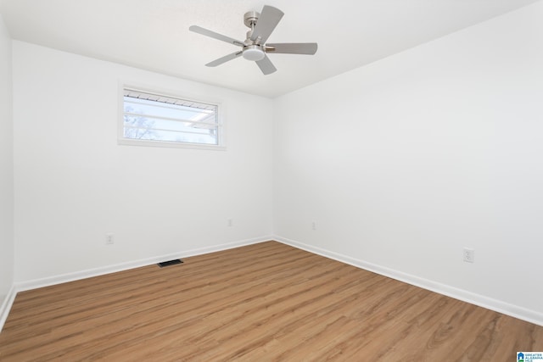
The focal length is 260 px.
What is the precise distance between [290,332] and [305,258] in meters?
1.75

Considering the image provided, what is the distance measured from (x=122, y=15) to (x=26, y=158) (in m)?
1.76

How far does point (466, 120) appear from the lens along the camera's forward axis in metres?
2.39

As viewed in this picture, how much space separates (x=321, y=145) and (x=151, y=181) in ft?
7.87

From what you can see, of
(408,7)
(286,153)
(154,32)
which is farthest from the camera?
(286,153)

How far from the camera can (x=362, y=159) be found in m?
3.26

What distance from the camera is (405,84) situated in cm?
283

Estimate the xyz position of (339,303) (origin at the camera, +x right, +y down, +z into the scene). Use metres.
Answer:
(0.62, 1.10, 2.35)

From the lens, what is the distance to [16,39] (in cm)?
258

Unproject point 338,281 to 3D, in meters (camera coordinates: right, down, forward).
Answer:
(0.72, 1.09, 2.82)

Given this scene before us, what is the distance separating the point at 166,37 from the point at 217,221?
8.24 feet

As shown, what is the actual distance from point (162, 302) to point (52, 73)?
265 cm

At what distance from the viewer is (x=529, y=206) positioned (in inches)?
82.0

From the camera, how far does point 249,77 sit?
3.59m

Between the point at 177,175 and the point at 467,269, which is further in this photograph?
the point at 177,175

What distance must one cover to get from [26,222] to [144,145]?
1.41 metres

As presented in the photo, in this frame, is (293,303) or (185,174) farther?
(185,174)

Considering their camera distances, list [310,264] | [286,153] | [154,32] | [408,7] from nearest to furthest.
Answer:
1. [408,7]
2. [154,32]
3. [310,264]
4. [286,153]

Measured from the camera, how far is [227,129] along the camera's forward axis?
4.14m

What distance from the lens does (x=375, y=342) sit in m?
1.80

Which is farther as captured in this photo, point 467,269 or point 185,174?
point 185,174

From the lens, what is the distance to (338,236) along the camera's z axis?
3549mm

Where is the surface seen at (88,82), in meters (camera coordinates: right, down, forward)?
(-2.08, -1.12, 2.96)
